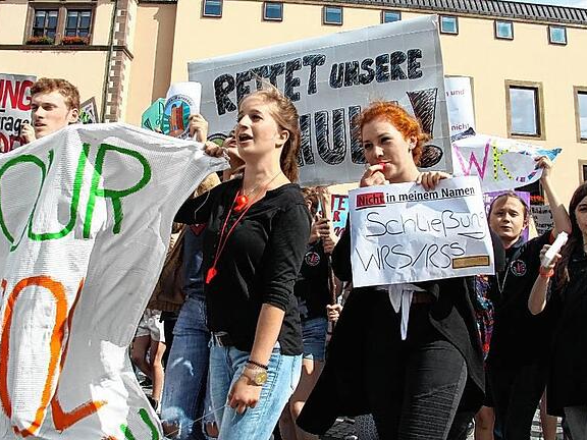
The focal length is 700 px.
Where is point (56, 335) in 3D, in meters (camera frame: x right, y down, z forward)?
(-0.84, 0.41, 2.46)

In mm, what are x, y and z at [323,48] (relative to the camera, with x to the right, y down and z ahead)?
(235, -1343, 5459)

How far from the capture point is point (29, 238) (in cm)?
252

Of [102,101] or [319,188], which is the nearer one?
[319,188]

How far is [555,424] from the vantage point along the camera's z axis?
4.95m

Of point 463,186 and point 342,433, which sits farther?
point 342,433

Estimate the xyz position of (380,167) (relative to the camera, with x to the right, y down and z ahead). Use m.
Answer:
(0.37, -0.23, 3.00)

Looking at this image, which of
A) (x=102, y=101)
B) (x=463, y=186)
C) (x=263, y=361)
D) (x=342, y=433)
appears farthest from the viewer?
(x=102, y=101)

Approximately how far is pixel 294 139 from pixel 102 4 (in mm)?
25772

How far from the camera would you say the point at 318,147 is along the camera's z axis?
5.21m

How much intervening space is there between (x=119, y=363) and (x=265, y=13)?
83.1 ft

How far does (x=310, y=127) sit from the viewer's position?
17.7ft

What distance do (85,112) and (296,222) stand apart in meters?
5.16

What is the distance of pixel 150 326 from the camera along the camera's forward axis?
6754 mm

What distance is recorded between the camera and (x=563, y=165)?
26466 millimetres

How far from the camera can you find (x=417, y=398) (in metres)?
2.50

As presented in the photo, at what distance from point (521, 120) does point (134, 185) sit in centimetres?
2607

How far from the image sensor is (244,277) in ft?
8.44

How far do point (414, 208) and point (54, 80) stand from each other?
2.02m

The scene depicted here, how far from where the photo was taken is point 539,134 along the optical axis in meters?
26.6

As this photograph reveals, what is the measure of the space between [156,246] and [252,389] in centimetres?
69

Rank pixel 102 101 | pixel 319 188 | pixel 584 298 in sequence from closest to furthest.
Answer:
pixel 584 298, pixel 319 188, pixel 102 101

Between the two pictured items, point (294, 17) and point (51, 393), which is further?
point (294, 17)
